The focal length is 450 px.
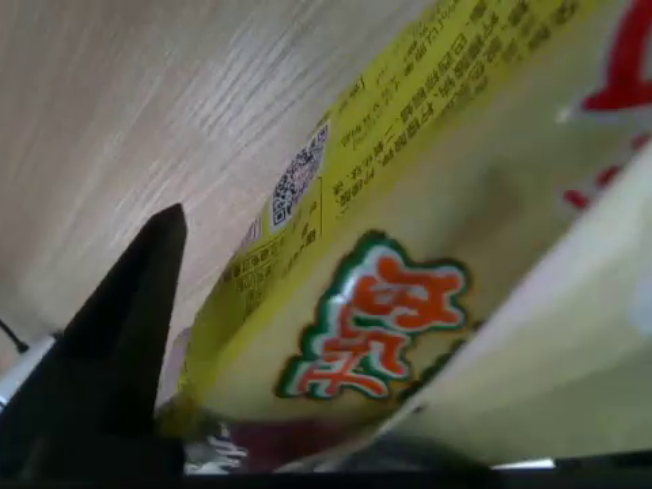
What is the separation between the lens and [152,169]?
0.761 ft

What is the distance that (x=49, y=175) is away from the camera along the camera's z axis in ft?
0.889

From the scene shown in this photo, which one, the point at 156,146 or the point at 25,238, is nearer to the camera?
the point at 156,146

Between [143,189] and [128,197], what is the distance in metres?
0.015

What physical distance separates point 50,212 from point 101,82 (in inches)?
4.56

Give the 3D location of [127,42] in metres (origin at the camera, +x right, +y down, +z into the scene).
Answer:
(-0.095, -0.097, 0.203)

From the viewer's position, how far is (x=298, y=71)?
17.8 centimetres

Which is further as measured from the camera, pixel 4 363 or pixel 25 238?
pixel 4 363

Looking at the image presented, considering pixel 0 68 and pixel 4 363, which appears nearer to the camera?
pixel 0 68

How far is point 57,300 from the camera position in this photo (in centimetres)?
33.2

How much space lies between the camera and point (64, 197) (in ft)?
0.900

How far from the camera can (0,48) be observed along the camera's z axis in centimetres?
23.9

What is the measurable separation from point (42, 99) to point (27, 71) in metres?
0.017

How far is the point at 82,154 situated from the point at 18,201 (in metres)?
0.093

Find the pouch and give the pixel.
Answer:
(428, 272)

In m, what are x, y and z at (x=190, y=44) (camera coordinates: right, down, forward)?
(-0.060, -0.089, 0.191)

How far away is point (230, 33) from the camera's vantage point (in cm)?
18.1

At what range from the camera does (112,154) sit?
0.240 m
